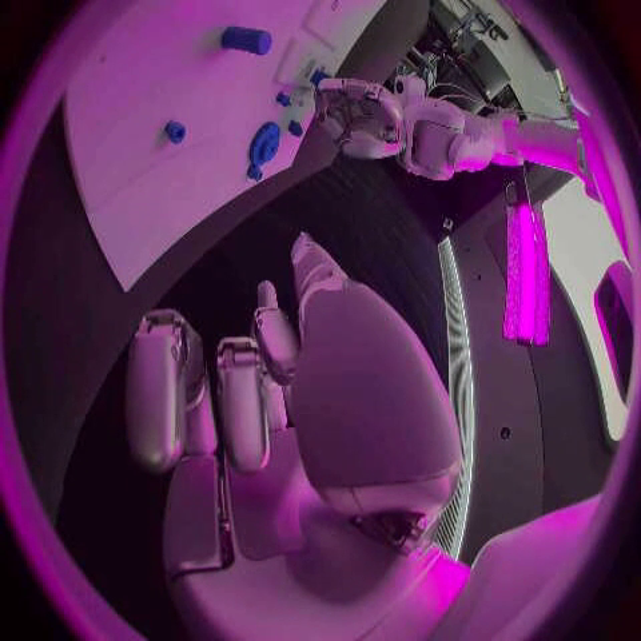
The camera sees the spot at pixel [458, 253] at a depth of 1.925 m.
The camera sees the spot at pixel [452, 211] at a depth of 2.153 m.
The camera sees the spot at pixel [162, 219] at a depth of 0.144 m.
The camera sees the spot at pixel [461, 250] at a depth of 1.904 m.
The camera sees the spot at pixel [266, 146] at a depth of 0.212 m.
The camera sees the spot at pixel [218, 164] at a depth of 0.174 m.
